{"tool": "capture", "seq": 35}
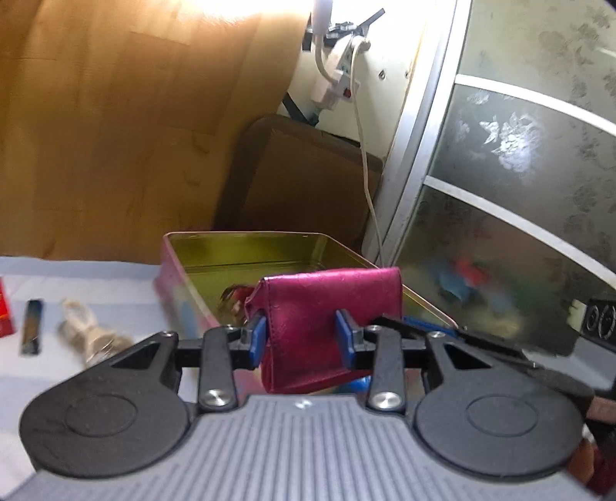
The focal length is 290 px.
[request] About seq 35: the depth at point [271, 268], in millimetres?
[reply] 498 mm
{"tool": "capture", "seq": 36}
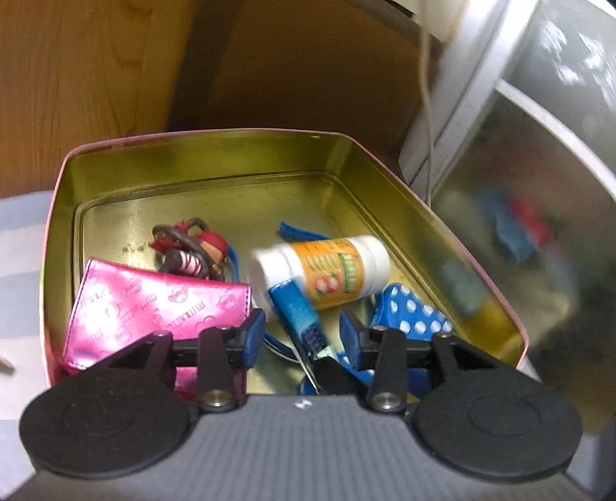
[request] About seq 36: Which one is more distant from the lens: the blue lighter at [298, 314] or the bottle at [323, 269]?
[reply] The bottle
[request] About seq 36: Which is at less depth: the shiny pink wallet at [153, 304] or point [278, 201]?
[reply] The shiny pink wallet at [153, 304]
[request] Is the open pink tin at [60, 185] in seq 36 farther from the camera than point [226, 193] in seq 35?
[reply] No
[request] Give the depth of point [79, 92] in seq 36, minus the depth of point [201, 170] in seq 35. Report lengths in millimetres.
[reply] -235 mm
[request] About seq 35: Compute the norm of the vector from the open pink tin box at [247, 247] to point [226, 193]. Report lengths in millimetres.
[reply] 94 mm
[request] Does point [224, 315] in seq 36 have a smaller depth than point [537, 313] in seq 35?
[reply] Yes
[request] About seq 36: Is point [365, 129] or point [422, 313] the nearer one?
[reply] Point [422, 313]
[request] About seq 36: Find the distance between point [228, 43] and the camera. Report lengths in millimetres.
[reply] 221 mm
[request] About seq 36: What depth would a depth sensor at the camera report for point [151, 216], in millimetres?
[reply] 229 mm
